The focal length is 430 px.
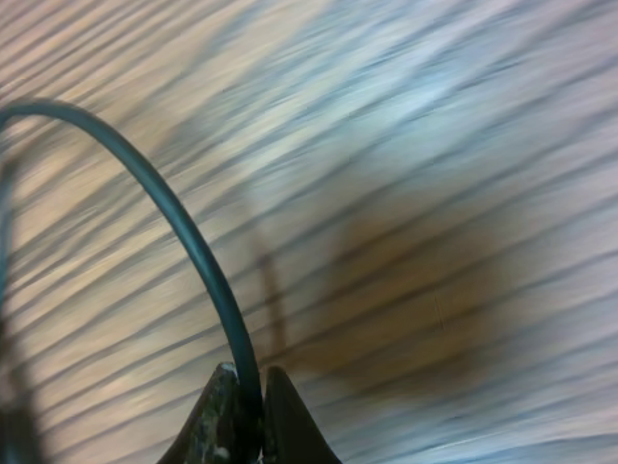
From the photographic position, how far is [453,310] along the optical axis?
10.4cm

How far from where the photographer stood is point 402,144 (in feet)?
0.343

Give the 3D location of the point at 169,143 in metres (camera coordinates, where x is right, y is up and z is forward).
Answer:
(-0.039, 0.025, 0.115)

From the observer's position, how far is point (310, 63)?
10.7cm

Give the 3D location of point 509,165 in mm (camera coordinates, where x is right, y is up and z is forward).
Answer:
(44, 15, 101)

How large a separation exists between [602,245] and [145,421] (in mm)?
124

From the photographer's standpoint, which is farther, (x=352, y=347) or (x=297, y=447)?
(x=352, y=347)

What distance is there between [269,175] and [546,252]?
0.066 meters

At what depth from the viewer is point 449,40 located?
0.333 ft

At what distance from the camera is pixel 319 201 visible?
108 millimetres

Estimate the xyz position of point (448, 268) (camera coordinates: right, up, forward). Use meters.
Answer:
(0.032, -0.008, 0.104)

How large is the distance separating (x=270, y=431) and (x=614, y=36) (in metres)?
0.105

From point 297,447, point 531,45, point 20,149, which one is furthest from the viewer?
point 20,149

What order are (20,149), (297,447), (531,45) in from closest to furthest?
(297,447)
(531,45)
(20,149)

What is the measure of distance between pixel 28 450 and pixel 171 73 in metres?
0.127

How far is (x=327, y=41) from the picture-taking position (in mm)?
106

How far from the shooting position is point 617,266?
9.8cm

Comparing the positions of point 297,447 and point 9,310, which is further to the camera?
point 9,310

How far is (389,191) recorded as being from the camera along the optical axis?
0.346 ft

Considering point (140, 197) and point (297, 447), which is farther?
point (140, 197)

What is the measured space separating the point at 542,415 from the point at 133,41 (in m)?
0.140

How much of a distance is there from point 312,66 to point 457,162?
1.65 inches

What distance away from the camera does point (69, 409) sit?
0.125 meters
